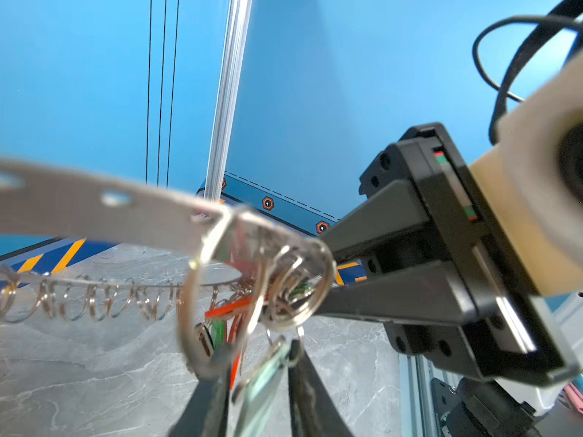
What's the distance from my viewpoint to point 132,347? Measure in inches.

15.5 inches

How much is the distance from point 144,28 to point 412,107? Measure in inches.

24.2 inches

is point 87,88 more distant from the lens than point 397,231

yes

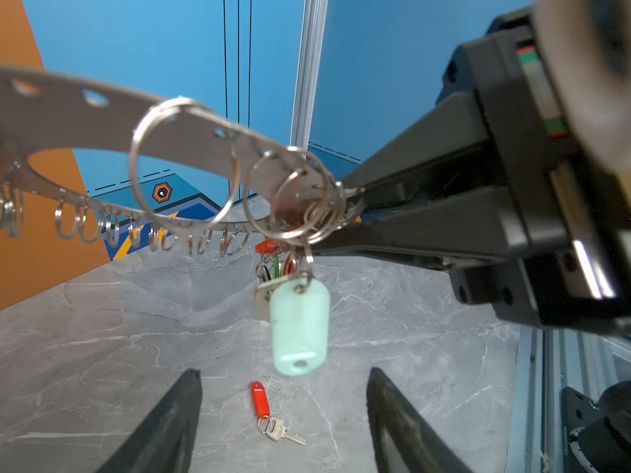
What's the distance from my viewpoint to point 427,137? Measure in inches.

3.9 inches

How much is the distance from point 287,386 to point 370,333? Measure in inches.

7.1 inches

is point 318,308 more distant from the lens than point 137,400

no

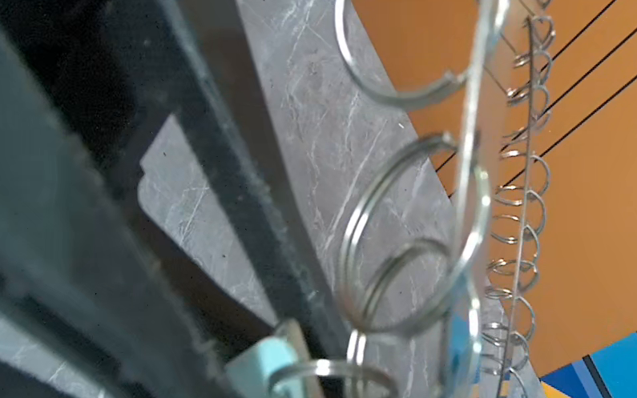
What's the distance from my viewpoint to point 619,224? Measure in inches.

19.9 inches

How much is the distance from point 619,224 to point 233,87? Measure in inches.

20.6 inches

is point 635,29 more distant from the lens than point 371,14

no

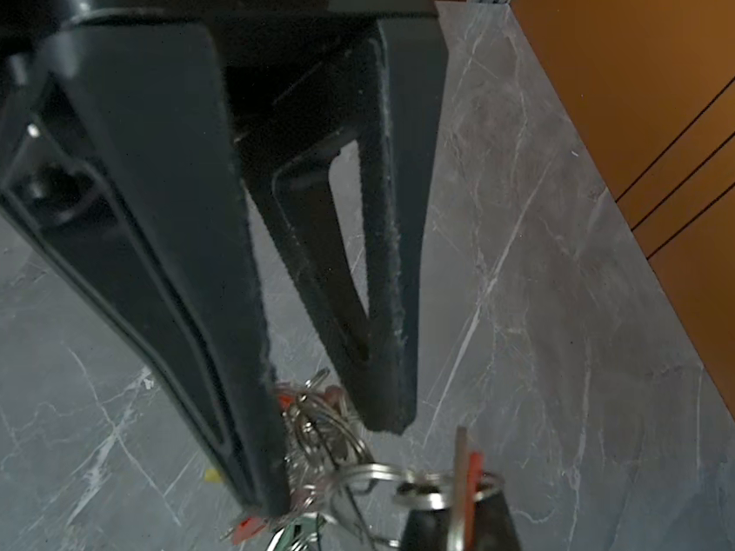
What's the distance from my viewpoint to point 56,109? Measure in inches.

3.6 inches

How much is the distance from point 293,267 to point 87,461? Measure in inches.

13.4 inches

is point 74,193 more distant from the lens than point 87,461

no

